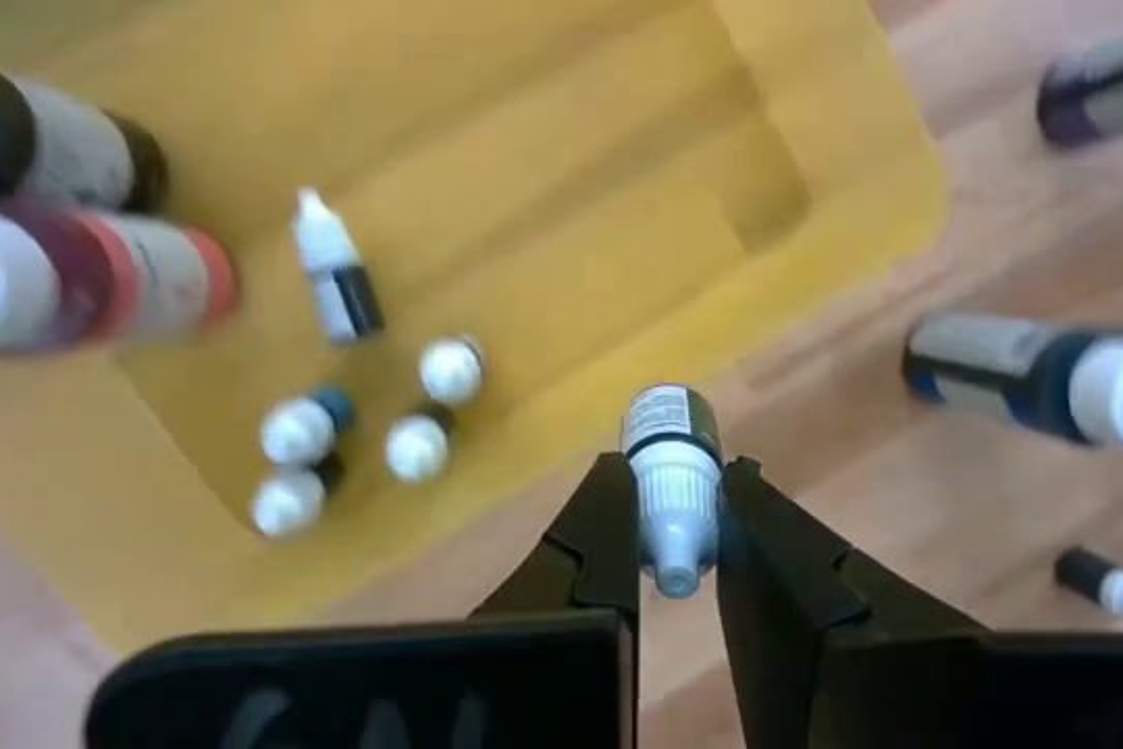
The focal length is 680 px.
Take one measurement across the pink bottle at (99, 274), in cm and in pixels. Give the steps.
Actual span: about 3.1 cm
Opposite edges: (99, 213), (99, 338)
Apparent span = 338 - 213 = 125 px
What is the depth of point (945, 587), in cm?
29.0
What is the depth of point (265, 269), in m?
0.226
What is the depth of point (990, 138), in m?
0.270
